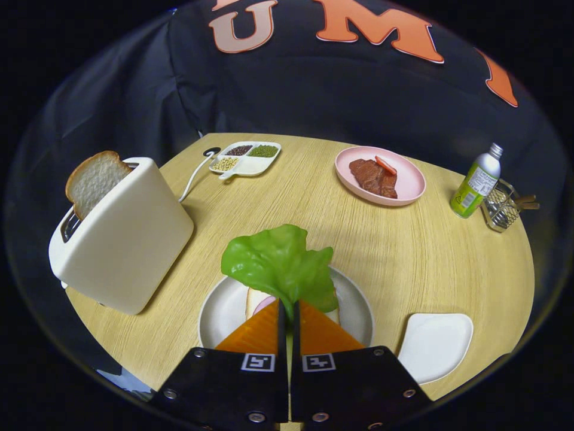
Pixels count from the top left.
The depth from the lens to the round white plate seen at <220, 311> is 0.196 metres.
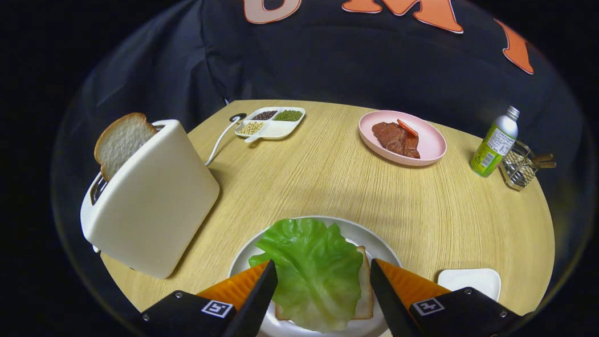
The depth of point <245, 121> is 0.466 metres.
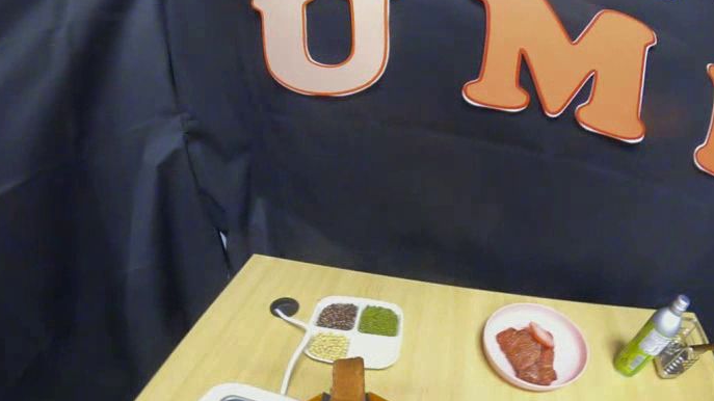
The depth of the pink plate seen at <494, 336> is 0.505 metres.
